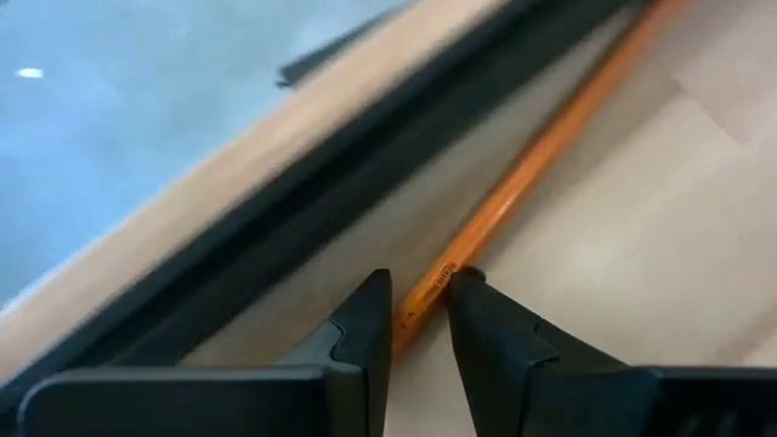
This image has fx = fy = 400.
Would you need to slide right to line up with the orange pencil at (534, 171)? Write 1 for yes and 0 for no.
1
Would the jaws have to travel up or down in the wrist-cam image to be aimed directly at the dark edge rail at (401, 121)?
Up
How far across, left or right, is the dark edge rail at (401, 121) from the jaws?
Left 8 mm
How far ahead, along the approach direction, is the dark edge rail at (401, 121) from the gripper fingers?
5 mm
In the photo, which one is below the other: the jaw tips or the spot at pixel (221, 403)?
The spot at pixel (221, 403)
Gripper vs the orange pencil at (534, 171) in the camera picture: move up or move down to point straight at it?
Up
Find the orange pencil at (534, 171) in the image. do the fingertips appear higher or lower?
Lower
